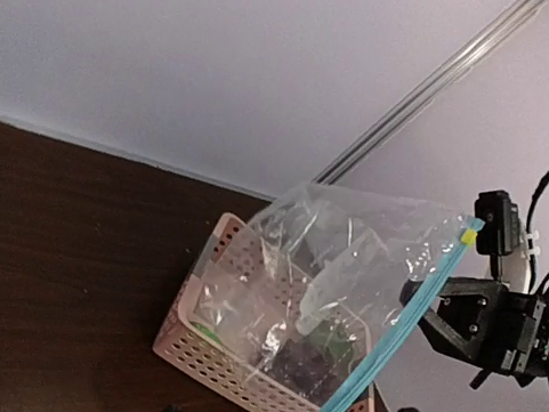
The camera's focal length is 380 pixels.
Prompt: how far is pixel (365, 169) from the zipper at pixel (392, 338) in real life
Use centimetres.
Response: Roughly 64 cm in a straight line.

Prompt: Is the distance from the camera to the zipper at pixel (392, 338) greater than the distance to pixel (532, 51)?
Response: No.

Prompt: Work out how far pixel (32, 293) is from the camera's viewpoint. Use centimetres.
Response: 32 cm, roughly.

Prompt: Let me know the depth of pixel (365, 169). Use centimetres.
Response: Around 83 cm.

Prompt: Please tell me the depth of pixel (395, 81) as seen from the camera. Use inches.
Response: Pixel (395, 81) sits about 28 in away.

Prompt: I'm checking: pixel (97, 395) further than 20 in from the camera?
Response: No.

